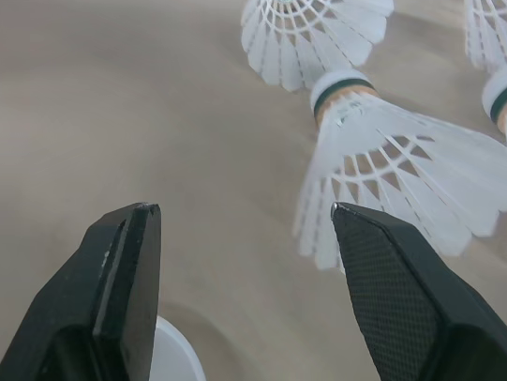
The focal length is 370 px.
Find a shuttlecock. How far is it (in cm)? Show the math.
Pixel: (317, 10)
Opposite edges: (242, 21), (385, 21)
Apparent size = 385 − 242 = 143 px
Real size ≈ 6.5 cm
Distance = focal length × real size ÷ apparent size = 370 × 6.5 ÷ 143 = 16.8 cm
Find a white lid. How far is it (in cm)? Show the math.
Pixel: (332, 78)
Opposite edges: (310, 97), (359, 71)
Apparent size = √((359 − 310)² + (97 − 71)²) = 55 px
Real size ≈ 2.2 cm
Distance = focal length × real size ÷ apparent size = 370 × 2.2 ÷ 55 = 14.8 cm
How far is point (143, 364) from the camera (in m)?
0.070
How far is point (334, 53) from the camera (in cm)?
16.9
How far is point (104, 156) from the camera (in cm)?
17.4
